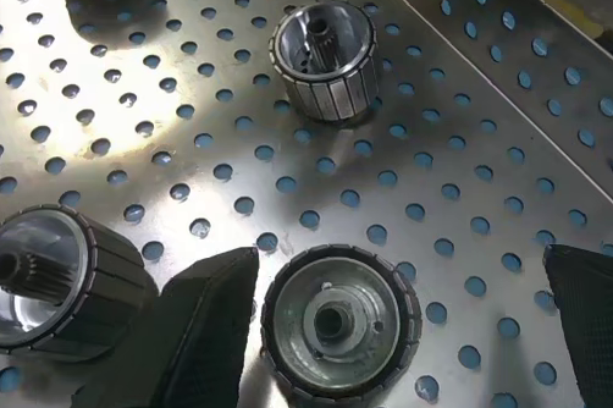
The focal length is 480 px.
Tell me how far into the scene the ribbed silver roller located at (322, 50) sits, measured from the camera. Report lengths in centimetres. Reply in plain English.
In this image, the depth of the ribbed silver roller located at (322, 50) is roughly 15 centimetres.

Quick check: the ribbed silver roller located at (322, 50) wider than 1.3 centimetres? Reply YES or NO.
YES.

